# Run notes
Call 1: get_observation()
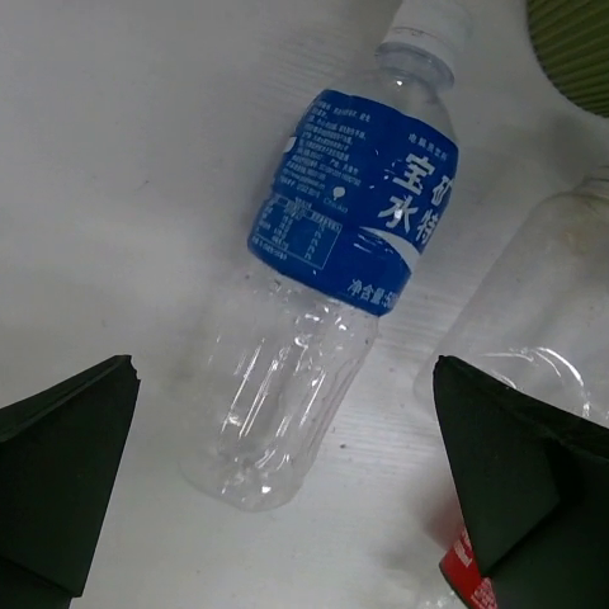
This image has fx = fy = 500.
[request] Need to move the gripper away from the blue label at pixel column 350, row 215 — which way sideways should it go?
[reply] left
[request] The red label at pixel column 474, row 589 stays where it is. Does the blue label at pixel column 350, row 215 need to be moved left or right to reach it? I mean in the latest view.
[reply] right
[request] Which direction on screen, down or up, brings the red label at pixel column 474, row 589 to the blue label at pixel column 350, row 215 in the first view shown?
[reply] up
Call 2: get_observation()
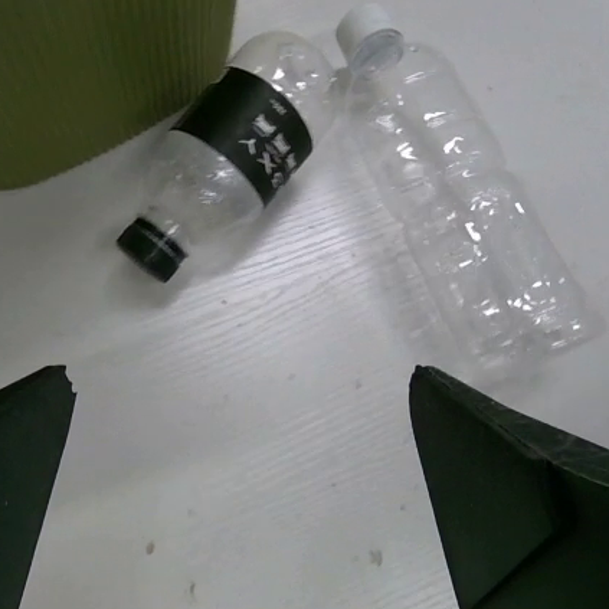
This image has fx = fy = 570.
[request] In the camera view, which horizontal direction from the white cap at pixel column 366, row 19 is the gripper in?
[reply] left
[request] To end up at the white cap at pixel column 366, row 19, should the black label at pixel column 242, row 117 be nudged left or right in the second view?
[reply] right
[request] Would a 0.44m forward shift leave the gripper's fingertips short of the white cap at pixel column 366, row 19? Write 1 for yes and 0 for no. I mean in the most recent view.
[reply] 0
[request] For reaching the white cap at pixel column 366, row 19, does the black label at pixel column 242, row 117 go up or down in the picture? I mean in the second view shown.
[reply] up
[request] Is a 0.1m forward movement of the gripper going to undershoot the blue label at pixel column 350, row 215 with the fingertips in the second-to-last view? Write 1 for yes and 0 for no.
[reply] 0
